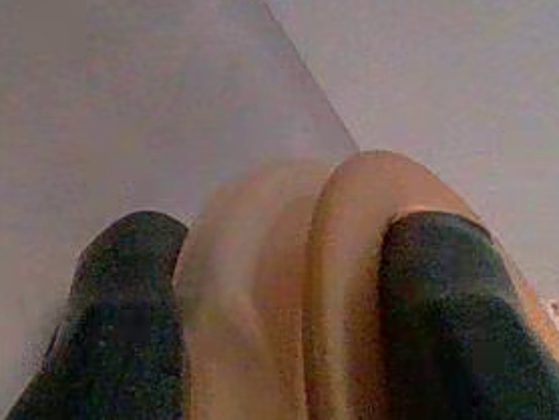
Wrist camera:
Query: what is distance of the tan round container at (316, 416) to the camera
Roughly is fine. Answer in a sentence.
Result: It's about 71 mm away.
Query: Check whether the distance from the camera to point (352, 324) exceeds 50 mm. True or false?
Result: True.
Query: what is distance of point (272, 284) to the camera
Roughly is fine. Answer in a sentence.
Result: That's 83 mm.
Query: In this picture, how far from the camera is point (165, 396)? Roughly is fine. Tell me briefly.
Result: Approximately 62 mm.
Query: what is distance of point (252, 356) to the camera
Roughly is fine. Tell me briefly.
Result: Looks like 76 mm.
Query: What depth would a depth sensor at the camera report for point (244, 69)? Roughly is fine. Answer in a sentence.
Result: I'd estimate 728 mm.
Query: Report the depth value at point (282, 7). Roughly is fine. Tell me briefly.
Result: Roughly 716 mm.
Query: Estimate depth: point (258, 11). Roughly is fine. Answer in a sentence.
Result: It's roughly 735 mm from the lens.
